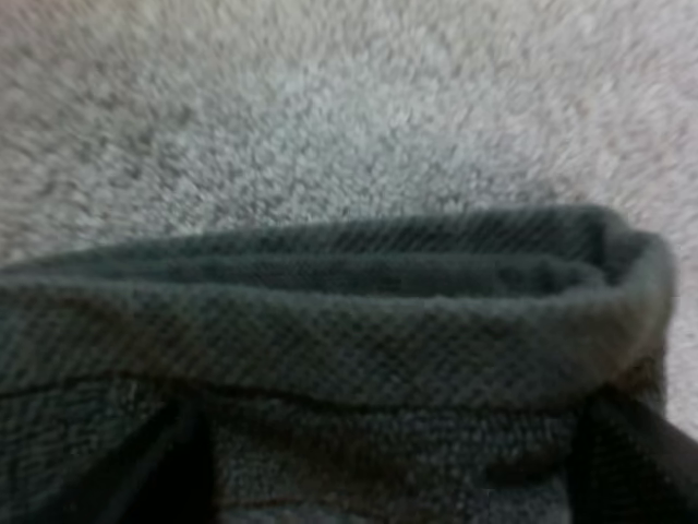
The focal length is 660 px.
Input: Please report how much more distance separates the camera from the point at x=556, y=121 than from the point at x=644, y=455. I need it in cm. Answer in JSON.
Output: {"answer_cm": 5.2}
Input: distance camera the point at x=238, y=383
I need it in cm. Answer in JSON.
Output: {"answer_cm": 9.5}
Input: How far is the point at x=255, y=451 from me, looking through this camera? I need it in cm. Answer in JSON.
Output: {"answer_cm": 10.1}
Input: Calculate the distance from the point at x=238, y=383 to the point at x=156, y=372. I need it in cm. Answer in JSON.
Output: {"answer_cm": 1.2}
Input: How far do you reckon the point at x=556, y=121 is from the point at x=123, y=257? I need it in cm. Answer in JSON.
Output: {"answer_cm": 8.2}
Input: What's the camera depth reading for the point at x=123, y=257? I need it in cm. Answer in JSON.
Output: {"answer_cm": 9.7}
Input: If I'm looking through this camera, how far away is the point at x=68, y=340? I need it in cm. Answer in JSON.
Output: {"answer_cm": 9.2}
